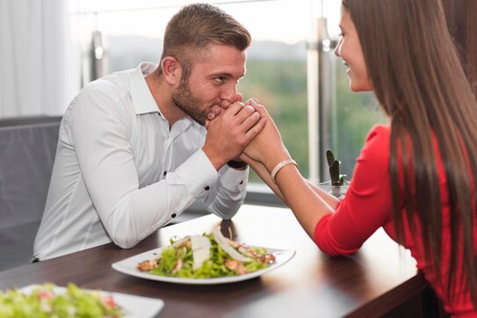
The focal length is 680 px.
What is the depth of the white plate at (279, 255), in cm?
131.2
